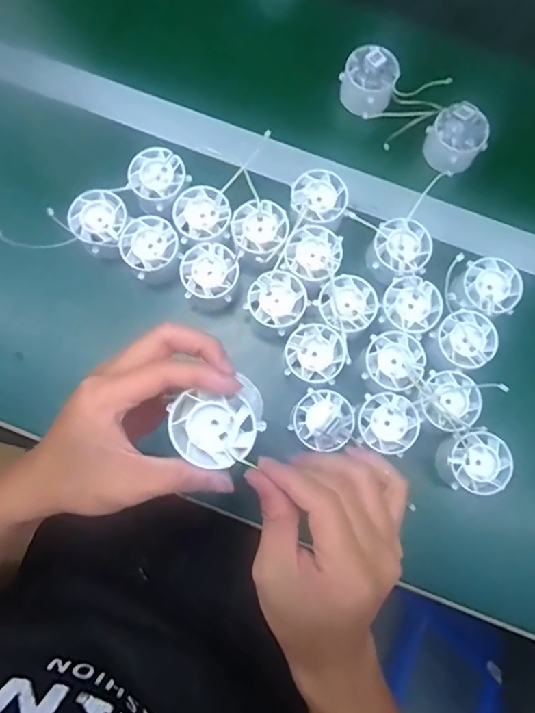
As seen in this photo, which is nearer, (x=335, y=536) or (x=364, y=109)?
(x=335, y=536)

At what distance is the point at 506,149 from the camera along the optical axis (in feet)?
2.41

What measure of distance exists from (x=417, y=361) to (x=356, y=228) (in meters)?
0.14

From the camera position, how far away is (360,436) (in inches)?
16.41

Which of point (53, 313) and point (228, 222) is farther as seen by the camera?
point (53, 313)

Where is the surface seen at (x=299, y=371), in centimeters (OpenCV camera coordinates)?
(2.7, 1.3, 43.3)

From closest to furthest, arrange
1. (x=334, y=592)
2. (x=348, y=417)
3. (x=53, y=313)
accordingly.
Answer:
1. (x=334, y=592)
2. (x=348, y=417)
3. (x=53, y=313)

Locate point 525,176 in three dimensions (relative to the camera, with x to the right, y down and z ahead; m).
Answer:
(0.369, -0.256, 0.737)

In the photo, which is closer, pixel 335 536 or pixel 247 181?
pixel 335 536

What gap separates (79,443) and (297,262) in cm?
23.9

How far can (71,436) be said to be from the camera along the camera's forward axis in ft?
0.96

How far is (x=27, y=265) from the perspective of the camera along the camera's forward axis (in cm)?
54.0

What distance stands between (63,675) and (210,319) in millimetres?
284

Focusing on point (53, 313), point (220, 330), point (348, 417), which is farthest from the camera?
point (53, 313)

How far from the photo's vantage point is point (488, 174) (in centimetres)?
74.4

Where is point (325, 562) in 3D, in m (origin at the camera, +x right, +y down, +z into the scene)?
(0.030, 0.104, 0.261)

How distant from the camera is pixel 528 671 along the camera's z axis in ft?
2.04

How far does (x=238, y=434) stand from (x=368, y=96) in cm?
36.6

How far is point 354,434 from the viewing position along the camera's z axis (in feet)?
1.37

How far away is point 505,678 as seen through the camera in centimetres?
65.5

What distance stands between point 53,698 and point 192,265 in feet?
1.02

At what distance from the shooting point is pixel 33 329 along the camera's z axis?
21.50 inches

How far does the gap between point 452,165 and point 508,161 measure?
1.070 feet
